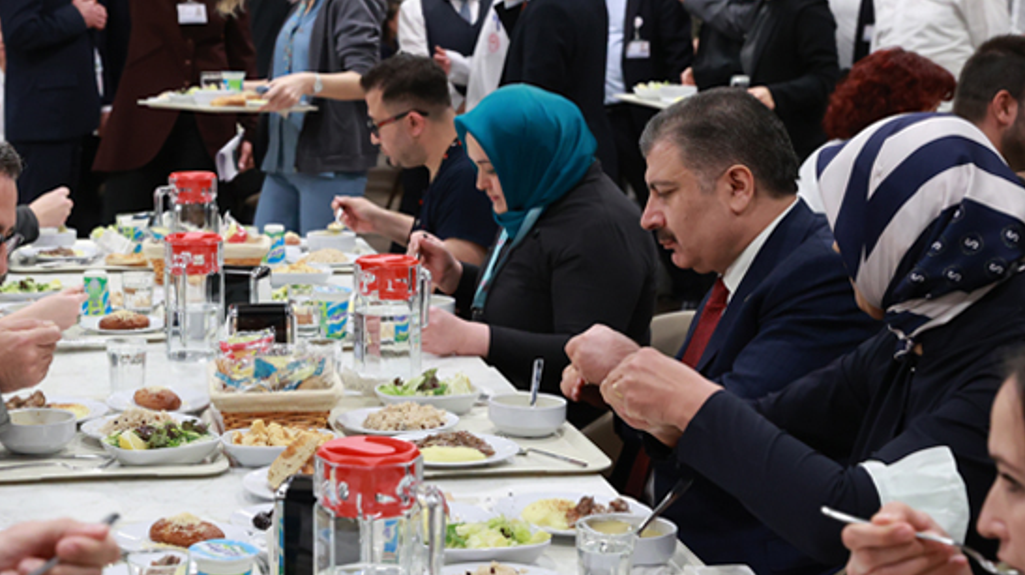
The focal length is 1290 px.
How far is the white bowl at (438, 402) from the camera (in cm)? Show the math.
Edge pixels: (375, 392), (477, 401)
Physical span ~ 19.2 cm
Span in pixels = sqrt((477 - 375)**2 + (401 - 392)**2) = 102 px
Distance from the camera = focal length * physical span / span in pixels = 1290 * 19.2 / 102 = 242.8 cm
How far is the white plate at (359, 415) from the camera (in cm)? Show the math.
Edge pixels: (334, 420), (459, 421)
Physical span ~ 22.2 cm
Span in pixels = sqrt((459 - 334)**2 + (421 - 420)**2) = 125 px
Distance from the camera = focal length * physical span / span in pixels = 1290 * 22.2 / 125 = 229.1 cm
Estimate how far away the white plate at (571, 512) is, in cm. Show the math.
Edge pixels: (493, 509), (650, 509)
Physical span ~ 23.1 cm
Span in pixels = 650 - 493 = 157 px
Distance from the camera = focal length * physical span / span in pixels = 1290 * 23.1 / 157 = 189.8 cm
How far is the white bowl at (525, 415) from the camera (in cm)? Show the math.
Edge pixels: (487, 412), (565, 417)
Physical span ~ 13.8 cm
Span in pixels = sqrt((565 - 487)**2 + (417 - 412)**2) = 78 px
Distance from the camera = focal length * physical span / span in pixels = 1290 * 13.8 / 78 = 228.2 cm
